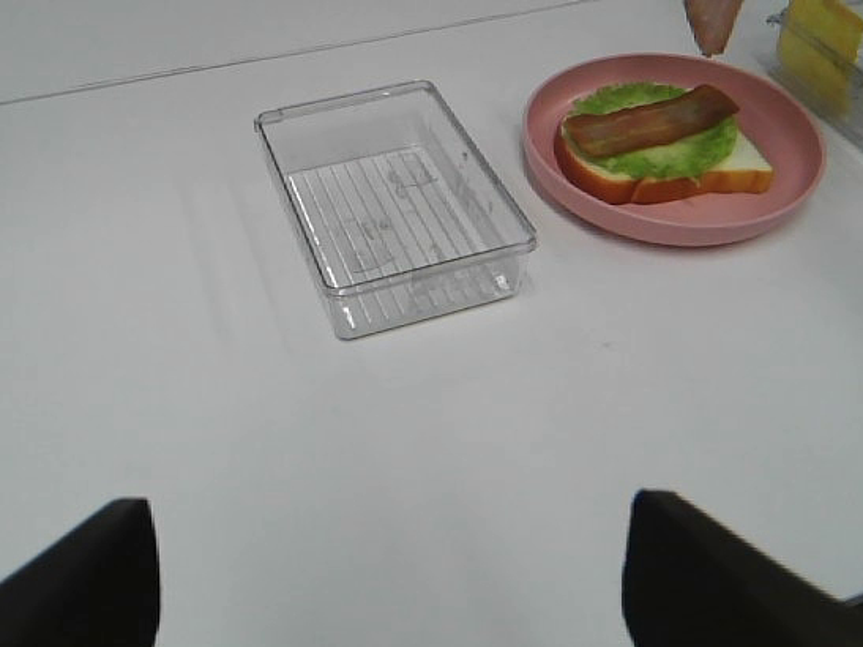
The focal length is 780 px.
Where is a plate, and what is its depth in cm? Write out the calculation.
Pixel: (772, 117)
Opposite edges: (524, 149), (824, 149)
Span in the image = 824 - 524 = 300 px
Physical span ≈ 20.6 cm
Depth = focal length · physical span / span in the image = 780 · 20.6 / 300 = 53.6 cm
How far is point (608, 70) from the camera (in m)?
0.627
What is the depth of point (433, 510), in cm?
40.0
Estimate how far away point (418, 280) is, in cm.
45.0
